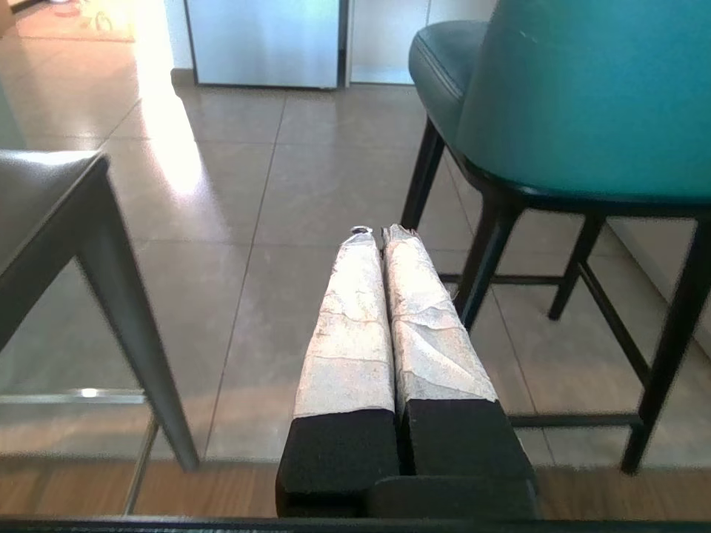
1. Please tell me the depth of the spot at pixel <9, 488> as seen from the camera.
Approximately 73.7 cm
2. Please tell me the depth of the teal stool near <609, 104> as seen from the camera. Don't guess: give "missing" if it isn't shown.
Approximately 38.9 cm
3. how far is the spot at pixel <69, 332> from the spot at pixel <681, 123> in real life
Approximately 107.5 cm
